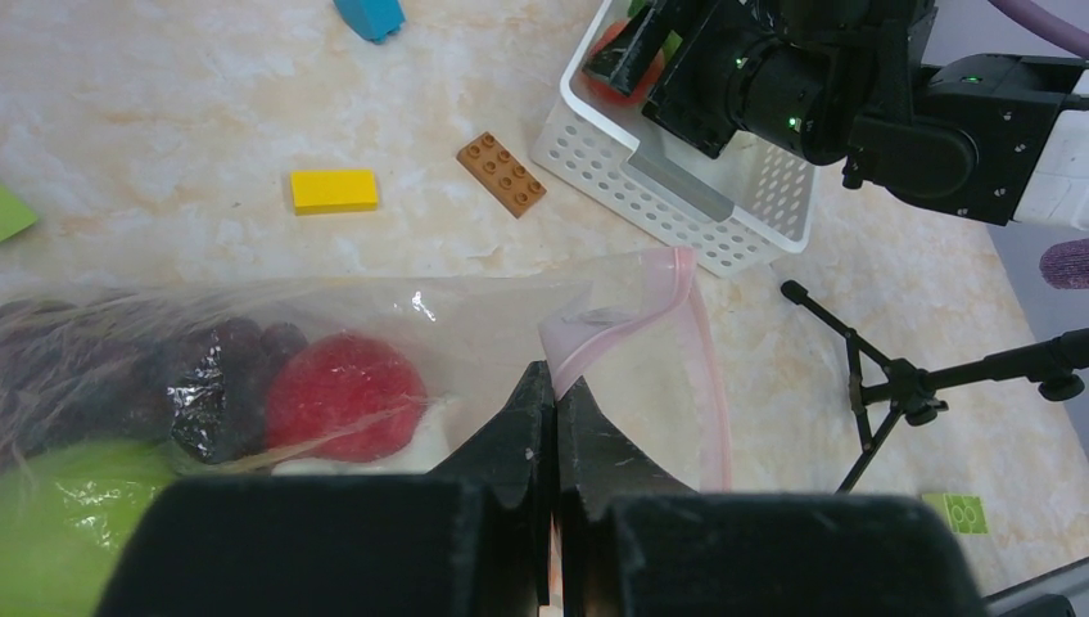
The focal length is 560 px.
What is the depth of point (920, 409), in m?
0.425
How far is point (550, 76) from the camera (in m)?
0.471
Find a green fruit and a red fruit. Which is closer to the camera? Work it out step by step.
Green fruit: pixel (77, 498), depth ≈ 23.9 cm
Red fruit: pixel (346, 388), depth ≈ 28.6 cm
Comparison: 23.9 < 28.6
Closer: green fruit
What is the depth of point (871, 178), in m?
0.280
